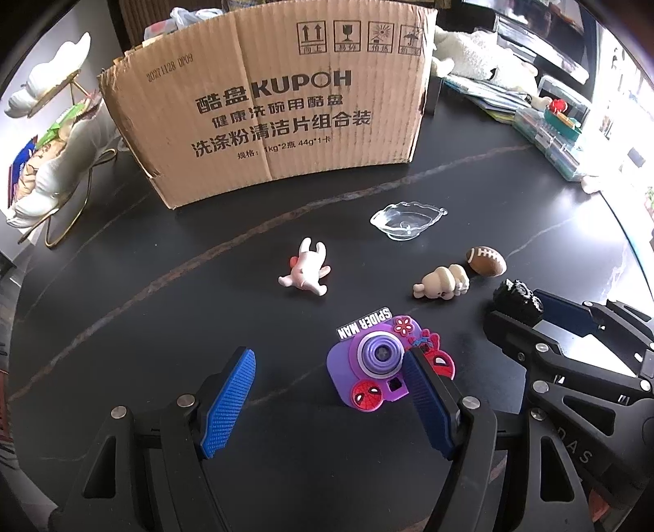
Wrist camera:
1. Please tell me the depth of point (414, 339) as seen from the camera. Give it in centimetres. Round it. Leave out the unit.
13
2. Please tell me the depth of point (309, 87) as seen from the camera. Give it in centimetres. Round it. Leave out the unit.
13
3. Please tell me the depth of point (170, 375) as seen from the camera. Give it in centimetres. Round it. Leave out the unit.
14
4. Please tell me the depth of point (164, 443) as seen from the camera. Give it in centimetres. Round it. Leave out the unit.
5
5. Please tell me the depth of point (501, 244) as seen from the camera. Give it in centimetres. Round it. Leave out the unit.
17
6. Please tell me the depth of point (316, 266) as seen from the camera. Give it in centimetres. Round it. Leave out the unit.
16
